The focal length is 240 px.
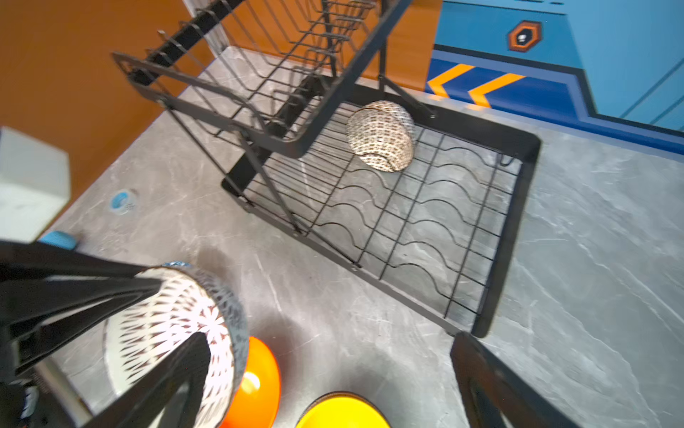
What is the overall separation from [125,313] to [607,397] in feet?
1.625

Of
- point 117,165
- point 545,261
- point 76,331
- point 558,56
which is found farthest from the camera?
point 117,165

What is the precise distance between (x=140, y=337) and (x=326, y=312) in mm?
216

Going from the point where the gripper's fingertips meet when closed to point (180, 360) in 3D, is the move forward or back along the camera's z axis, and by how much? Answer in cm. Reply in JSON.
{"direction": "back", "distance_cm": 1.9}

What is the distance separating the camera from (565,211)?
0.363 metres

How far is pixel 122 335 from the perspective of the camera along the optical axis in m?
0.189

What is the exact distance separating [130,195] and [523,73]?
772 mm

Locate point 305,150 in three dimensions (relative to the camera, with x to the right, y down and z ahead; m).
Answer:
(-0.021, -0.039, 0.173)

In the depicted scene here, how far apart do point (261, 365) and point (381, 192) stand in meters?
0.293

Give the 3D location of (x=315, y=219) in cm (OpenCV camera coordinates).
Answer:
(-3.3, 1.6, 40.7)

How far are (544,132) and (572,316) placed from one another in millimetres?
289

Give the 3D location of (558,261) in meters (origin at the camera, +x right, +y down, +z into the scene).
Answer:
(0.315, 0.069, 0.335)

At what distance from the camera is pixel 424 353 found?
0.312m

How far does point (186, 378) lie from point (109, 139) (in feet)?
2.232

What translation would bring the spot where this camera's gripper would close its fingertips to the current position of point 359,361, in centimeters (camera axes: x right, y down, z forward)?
(3.3, 13.8, 22.3)

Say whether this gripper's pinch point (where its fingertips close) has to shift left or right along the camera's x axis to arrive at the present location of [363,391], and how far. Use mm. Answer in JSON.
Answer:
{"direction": "right", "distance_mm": 36}

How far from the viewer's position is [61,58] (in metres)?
0.444

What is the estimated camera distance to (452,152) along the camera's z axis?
41.6 cm

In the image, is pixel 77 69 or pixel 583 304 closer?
pixel 583 304

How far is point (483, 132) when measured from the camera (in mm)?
387

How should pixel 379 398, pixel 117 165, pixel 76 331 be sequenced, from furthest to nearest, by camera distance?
pixel 117 165
pixel 379 398
pixel 76 331

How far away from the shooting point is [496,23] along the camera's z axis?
383mm

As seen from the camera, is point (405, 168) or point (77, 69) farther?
point (77, 69)

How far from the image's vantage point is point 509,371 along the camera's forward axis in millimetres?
74

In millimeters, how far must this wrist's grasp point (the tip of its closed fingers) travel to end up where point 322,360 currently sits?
269

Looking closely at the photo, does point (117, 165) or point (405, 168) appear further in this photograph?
point (117, 165)

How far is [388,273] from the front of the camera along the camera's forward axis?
1.169 feet
